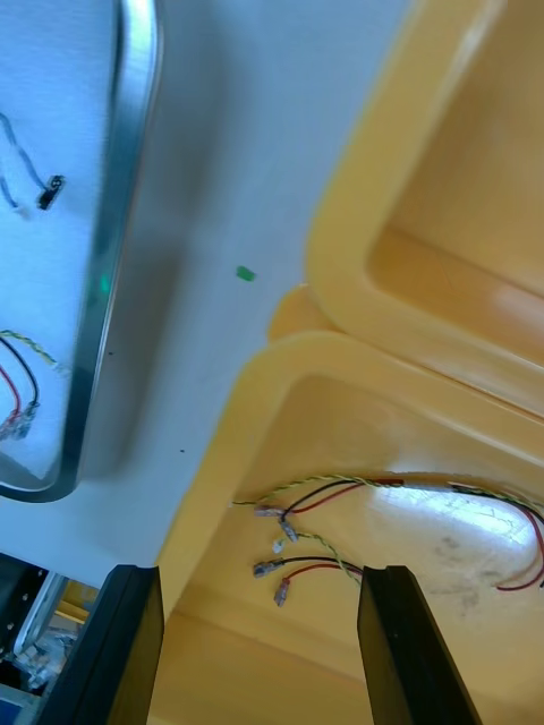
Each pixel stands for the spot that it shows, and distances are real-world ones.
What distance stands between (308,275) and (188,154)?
8.8 centimetres

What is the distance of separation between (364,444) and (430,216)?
0.11m

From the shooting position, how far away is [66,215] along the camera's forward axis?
0.18 meters

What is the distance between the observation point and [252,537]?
270 millimetres

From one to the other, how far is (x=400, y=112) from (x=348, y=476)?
0.18 metres

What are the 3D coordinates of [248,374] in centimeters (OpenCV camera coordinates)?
(-0.4, 0.4, 13.5)

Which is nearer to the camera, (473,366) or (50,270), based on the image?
(473,366)

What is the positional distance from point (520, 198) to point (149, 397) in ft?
0.61

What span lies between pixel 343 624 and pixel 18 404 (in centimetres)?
25.1

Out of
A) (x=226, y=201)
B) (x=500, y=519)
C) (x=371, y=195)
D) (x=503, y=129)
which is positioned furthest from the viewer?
(x=500, y=519)

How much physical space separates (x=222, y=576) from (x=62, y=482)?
130 mm

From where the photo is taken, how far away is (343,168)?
0.10 metres

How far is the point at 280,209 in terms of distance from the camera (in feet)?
0.58

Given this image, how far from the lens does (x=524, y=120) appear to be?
0.480 ft

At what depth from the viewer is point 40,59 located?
0.16 m

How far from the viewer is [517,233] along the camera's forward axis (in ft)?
0.54

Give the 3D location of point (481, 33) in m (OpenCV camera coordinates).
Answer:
(0.043, -0.064, 0.087)

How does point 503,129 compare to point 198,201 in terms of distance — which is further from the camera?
point 198,201

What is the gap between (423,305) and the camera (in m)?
0.12

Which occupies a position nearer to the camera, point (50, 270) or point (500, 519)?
point (50, 270)

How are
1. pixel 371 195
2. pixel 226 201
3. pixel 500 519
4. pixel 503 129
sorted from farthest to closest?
pixel 500 519 > pixel 226 201 > pixel 503 129 > pixel 371 195

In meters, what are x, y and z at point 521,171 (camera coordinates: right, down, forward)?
(0.090, -0.066, 0.154)

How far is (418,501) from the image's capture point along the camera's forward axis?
0.773ft
